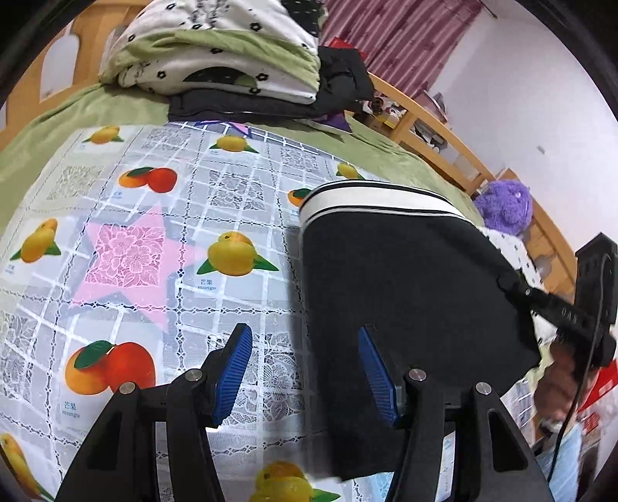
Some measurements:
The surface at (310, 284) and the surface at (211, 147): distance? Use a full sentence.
The actual distance between the surface at (310, 284) and the surface at (211, 147) is close to 11.7 inches.

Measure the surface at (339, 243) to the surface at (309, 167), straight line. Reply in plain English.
Straight-line distance, the surface at (339, 243) to the surface at (309, 167): 10.5 inches.

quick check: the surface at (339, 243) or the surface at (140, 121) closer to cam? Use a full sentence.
Checking the surface at (339, 243) against the surface at (140, 121), the one with less depth is the surface at (339, 243).

